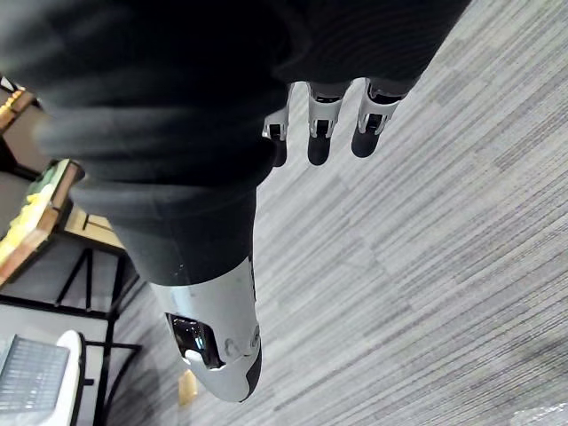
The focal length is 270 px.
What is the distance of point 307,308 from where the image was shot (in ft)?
2.501

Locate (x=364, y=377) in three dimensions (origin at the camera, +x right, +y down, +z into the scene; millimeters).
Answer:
(192, 340, 587)

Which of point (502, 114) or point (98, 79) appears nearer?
point (98, 79)

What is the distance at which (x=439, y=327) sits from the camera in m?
0.527

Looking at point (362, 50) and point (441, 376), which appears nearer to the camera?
point (362, 50)

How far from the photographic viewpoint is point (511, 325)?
0.457 metres

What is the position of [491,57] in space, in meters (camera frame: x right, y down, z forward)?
(0.538, -0.414, 0.665)

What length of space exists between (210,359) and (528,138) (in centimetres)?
73.5

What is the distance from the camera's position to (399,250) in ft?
2.101

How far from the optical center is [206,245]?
0.236ft

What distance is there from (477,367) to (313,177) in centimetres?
68.5

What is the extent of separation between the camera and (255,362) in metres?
0.105

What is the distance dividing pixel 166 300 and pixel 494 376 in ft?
1.939

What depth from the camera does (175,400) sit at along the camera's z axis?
1.015 m

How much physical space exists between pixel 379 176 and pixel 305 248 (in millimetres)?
306

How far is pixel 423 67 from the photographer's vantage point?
3.00 inches

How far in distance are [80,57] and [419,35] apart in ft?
0.223

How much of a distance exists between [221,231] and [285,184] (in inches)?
39.76

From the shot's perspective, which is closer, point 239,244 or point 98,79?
point 98,79

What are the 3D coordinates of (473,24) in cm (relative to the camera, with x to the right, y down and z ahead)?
(55.0, -55.3, 74.0)

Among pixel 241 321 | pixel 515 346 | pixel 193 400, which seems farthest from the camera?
pixel 193 400

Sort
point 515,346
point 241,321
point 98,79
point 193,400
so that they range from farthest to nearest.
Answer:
point 193,400 → point 515,346 → point 241,321 → point 98,79

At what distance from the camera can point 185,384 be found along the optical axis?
1015 mm
